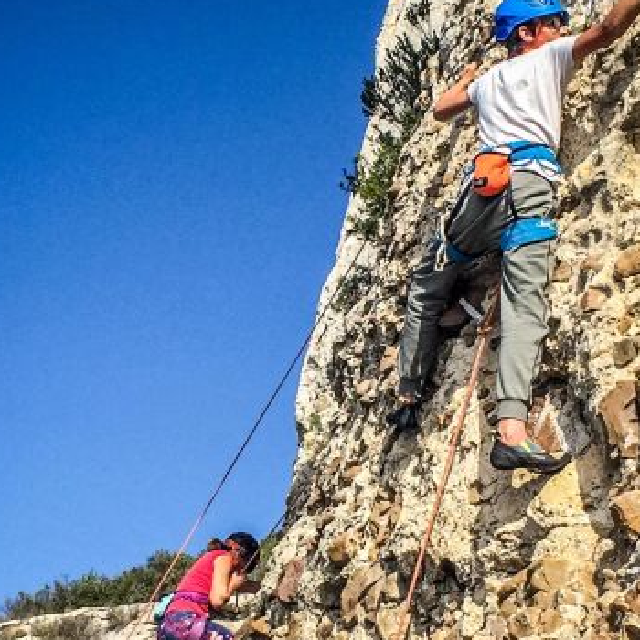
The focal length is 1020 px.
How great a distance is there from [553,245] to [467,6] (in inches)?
200

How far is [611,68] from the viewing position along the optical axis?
7.81 metres

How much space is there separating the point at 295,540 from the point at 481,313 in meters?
2.76

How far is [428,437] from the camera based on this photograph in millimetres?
7814

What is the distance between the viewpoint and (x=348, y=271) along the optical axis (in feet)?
45.9

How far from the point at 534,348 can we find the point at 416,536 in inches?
63.0

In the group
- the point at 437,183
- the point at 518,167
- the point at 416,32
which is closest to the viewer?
the point at 518,167

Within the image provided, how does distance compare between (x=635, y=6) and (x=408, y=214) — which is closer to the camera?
(x=635, y=6)

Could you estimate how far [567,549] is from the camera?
5.96 m

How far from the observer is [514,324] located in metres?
6.85

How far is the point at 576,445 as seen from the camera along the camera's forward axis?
21.0ft

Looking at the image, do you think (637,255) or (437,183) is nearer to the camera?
(637,255)

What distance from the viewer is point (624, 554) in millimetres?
5607

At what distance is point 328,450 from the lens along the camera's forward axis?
9.98 meters

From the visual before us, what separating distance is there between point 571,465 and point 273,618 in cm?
352

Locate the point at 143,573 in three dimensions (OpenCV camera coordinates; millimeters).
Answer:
(-3888, 5576, 21990)

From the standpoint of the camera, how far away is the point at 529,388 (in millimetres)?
6555

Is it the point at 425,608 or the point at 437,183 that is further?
the point at 437,183

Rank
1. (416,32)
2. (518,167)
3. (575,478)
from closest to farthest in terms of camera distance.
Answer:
(575,478), (518,167), (416,32)

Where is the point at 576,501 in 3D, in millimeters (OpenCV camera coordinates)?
(1561, 1107, 6157)

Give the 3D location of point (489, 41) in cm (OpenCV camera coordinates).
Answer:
(167, -274, 1046)

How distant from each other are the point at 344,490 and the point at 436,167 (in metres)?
3.50

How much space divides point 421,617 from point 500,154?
3.31m
